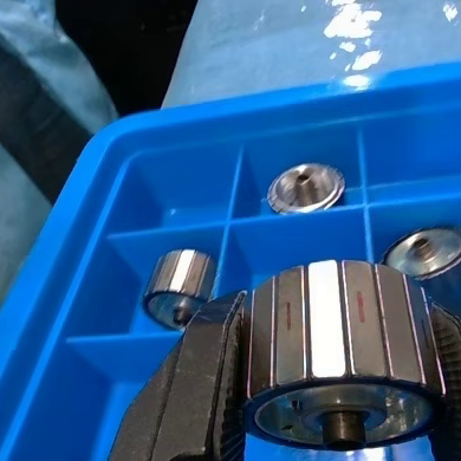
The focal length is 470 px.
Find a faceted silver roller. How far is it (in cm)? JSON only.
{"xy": [344, 376], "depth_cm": 6.8}
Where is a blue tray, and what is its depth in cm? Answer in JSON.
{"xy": [426, 145], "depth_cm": 18.5}
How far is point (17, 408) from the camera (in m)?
0.13
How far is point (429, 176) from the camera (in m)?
0.20
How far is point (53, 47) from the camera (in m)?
0.48
